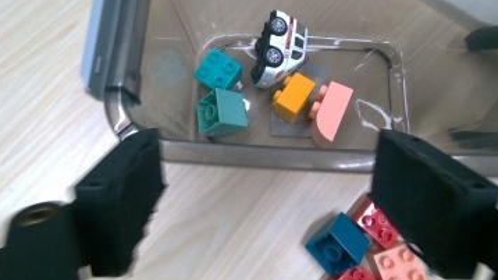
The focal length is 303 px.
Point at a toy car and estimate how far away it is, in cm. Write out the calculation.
Pixel: (281, 49)
Endpoints: (262, 88), (295, 19)
Span in the image = √((295 − 262)² + (88 − 19)²) = 76 px
Actual span ≈ 6.5 cm
Distance = focal length × actual span ÷ span in the image = 303 × 6.5 ÷ 76 = 25.9 cm
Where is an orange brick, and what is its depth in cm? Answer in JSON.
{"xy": [293, 94], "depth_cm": 24.7}
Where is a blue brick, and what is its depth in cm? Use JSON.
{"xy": [336, 241], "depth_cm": 23.4}
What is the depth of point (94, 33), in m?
0.172
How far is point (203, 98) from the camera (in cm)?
26.0
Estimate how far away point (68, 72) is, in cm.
29.9
